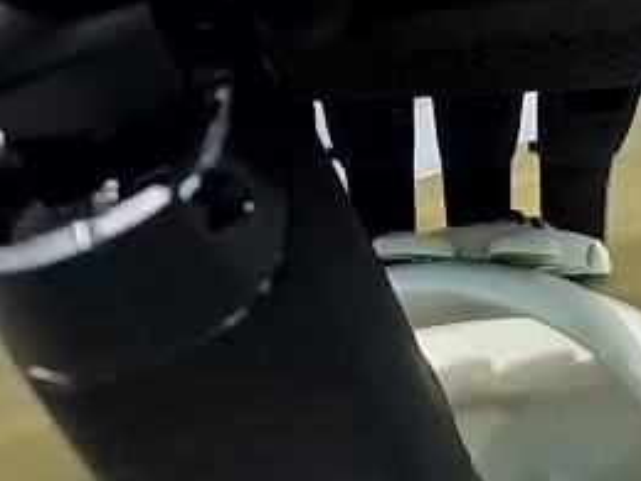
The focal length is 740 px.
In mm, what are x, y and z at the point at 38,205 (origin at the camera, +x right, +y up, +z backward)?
(-22, 3, -62)

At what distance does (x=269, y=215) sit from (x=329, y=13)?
1.7cm

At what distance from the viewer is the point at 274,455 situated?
6.2 centimetres

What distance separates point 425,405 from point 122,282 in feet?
0.107

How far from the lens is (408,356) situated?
6.9 cm

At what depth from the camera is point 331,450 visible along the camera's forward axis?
0.063 m

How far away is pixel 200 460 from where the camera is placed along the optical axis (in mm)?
61

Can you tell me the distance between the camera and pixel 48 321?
0.177 ft

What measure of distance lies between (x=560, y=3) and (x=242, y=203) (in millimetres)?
29

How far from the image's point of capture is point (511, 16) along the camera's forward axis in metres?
0.059

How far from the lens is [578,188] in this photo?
0.142m

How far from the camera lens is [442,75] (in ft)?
0.233

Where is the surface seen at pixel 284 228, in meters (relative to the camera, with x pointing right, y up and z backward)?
(-0.003, 0.001, -0.056)

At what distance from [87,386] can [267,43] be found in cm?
3.0

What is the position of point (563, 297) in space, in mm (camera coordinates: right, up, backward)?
(41, -9, -123)

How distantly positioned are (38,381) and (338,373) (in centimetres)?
2.3

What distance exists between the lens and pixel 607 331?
0.115 metres
